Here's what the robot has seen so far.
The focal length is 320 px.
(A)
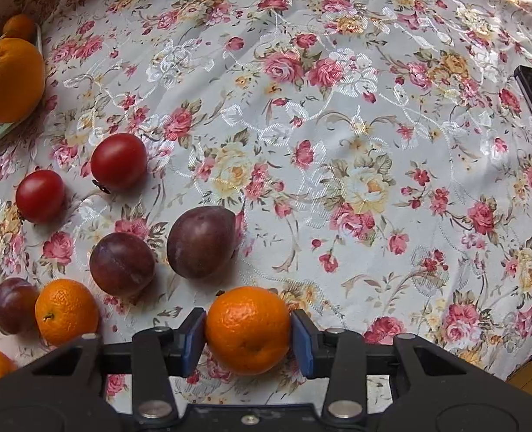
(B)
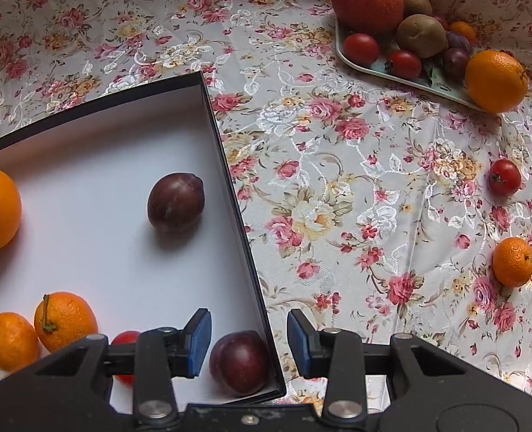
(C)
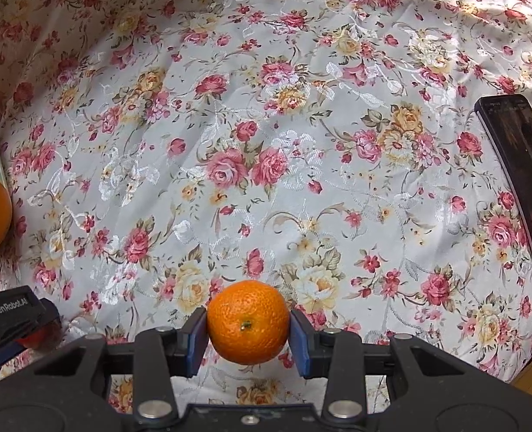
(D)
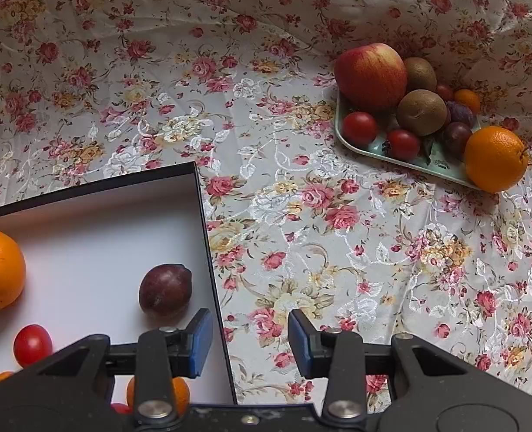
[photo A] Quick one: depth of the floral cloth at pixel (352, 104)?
19.9 cm, roughly.
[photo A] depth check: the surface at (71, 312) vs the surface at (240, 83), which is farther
The farther one is the surface at (240, 83).
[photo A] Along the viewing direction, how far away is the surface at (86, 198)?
Its depth is about 18.4 cm.
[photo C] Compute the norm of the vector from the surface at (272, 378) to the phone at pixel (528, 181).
It comes to 25.2 cm.
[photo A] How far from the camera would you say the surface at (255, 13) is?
Its depth is about 22.0 cm.
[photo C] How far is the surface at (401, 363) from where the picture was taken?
7.2 cm, roughly.
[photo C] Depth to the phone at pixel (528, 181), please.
Its depth is about 20.3 cm.
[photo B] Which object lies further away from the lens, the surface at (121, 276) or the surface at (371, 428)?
The farther one is the surface at (121, 276).
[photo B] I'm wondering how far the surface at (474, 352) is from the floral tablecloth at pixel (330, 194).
I get 16.2 cm.
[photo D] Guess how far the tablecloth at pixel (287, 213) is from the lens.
Maybe 26.1 cm.
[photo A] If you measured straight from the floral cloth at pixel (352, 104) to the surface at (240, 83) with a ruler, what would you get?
Best guess: 7.4 cm.
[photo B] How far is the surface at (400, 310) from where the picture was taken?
It's 19.6 cm away.
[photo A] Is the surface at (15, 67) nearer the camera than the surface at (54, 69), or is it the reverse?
The nearer one is the surface at (15, 67).
